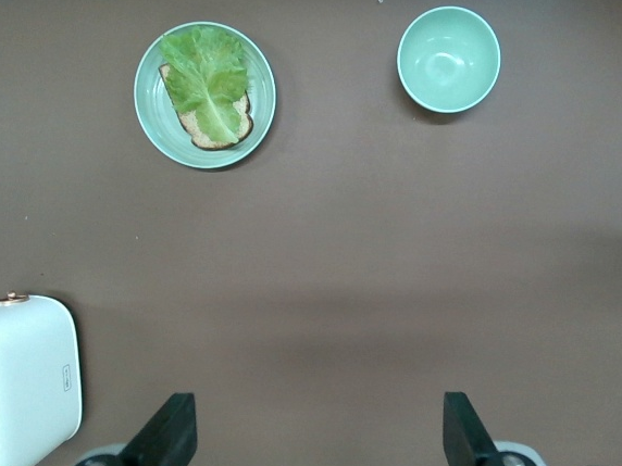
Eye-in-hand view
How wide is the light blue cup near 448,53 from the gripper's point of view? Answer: Around 5.3 in.
